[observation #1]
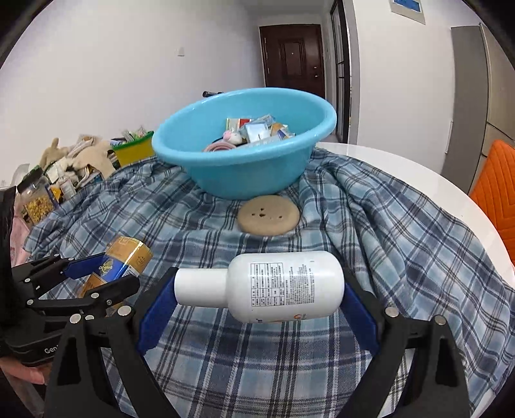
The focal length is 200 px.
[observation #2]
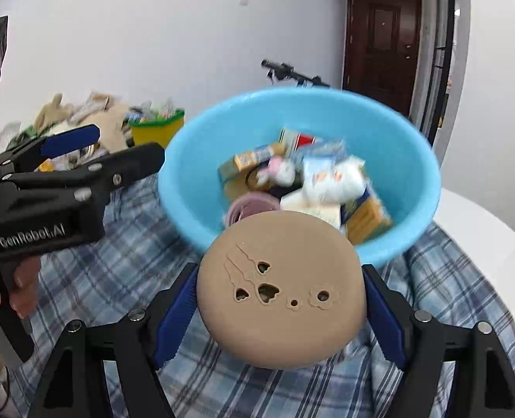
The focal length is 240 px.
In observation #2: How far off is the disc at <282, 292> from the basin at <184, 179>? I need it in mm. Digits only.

193

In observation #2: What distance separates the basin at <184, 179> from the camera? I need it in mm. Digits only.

253

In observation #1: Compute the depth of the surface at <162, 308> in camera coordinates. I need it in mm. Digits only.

83

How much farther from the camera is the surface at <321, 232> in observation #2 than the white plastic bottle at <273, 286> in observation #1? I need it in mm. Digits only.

24

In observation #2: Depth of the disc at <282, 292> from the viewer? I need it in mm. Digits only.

96

